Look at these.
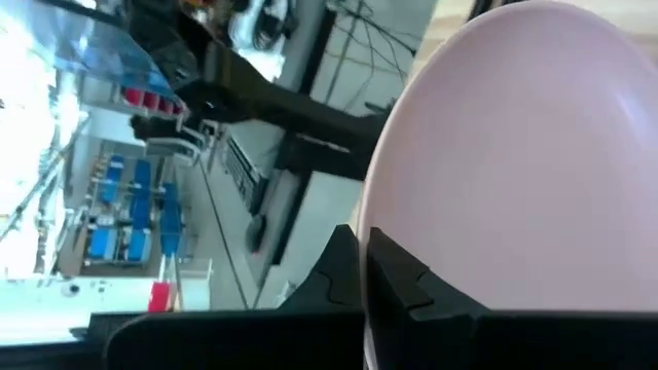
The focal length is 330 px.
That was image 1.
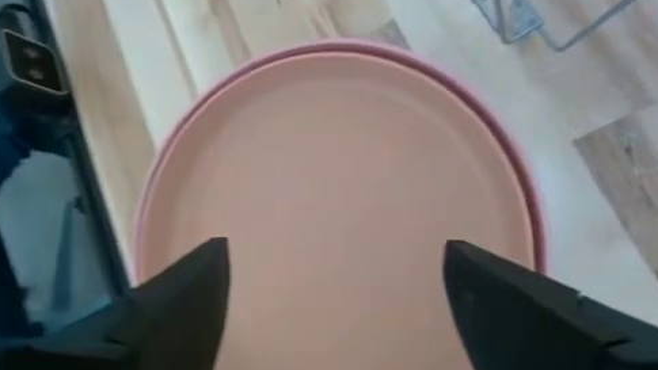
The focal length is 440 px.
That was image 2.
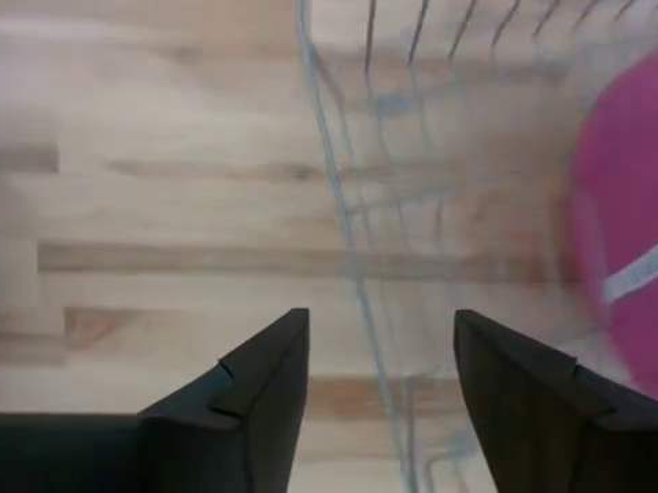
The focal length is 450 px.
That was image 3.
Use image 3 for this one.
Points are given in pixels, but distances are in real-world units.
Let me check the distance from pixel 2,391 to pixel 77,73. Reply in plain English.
Roughly 224 mm in a straight line.
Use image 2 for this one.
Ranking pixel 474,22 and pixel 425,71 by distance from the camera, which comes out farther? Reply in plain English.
Pixel 474,22 is further.
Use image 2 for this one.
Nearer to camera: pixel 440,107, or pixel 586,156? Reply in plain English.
Pixel 440,107 sits closer.
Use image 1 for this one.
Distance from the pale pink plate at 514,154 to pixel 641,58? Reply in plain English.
roughly 62 mm
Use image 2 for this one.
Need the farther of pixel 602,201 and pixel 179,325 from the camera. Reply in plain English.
Pixel 602,201, by depth.
